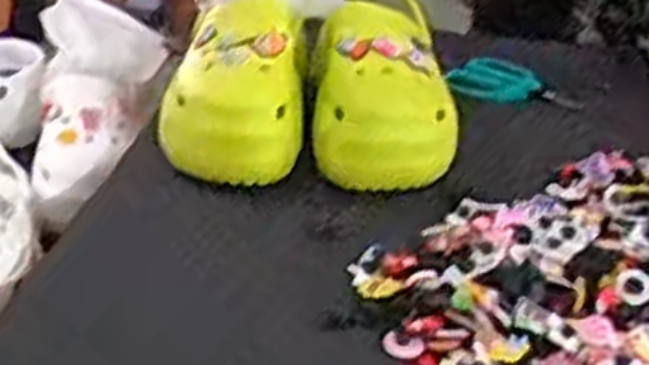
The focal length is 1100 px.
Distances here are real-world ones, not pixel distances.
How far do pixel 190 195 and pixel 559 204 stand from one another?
28.6 centimetres

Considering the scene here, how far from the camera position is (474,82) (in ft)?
3.525

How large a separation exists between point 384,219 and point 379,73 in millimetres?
130

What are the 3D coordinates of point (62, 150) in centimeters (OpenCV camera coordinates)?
(-23.8, -3.0, 99.1)

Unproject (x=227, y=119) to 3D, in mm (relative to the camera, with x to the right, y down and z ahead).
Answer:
(-73, -47, 817)

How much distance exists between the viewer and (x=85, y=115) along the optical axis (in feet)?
3.300

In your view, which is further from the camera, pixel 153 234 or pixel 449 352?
pixel 153 234

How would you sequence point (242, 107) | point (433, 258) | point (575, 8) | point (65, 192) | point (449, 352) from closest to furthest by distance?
point (449, 352), point (433, 258), point (242, 107), point (65, 192), point (575, 8)

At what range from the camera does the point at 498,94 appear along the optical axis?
105.2cm

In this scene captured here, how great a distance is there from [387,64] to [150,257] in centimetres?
24.5

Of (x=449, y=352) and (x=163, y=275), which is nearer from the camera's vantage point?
(x=449, y=352)

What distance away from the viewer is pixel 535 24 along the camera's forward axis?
1.421m

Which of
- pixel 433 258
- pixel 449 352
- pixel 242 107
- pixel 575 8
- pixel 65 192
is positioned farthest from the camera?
pixel 575 8

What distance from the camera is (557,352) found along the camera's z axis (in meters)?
0.682

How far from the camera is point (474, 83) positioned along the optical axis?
1.075 metres

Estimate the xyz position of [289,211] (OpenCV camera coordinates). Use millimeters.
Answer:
(-27, 23, 841)

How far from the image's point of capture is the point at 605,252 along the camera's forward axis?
788 mm

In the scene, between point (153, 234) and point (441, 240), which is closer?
point (441, 240)

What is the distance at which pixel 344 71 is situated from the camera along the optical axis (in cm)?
86.3

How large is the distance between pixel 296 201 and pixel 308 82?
126 mm

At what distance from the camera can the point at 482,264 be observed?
76.1 cm

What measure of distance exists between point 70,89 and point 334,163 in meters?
0.291

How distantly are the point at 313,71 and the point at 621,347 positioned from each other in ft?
1.202
